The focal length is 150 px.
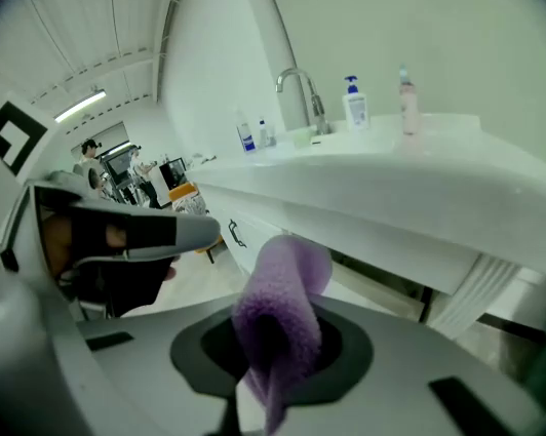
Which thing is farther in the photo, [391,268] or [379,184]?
[391,268]

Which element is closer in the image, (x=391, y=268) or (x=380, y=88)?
(x=391, y=268)

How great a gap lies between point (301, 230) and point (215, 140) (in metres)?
1.571

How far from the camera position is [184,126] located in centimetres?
208.3

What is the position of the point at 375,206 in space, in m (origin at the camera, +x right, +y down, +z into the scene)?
(0.076, -0.008, 0.102)

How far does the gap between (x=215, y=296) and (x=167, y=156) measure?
388.7 centimetres

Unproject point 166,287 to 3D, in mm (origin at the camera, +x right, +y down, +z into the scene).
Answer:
(-949, 629, 1177)

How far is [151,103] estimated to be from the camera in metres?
2.739

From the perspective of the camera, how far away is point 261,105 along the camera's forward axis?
2.450ft

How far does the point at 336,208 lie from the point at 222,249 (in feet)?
4.729

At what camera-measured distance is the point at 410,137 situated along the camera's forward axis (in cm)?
28.6

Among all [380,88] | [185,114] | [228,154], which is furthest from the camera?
[185,114]

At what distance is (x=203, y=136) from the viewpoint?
1628mm

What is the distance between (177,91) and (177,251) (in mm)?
2731

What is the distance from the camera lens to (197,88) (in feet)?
3.856

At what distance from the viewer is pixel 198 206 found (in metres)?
1.075

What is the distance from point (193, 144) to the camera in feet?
6.879
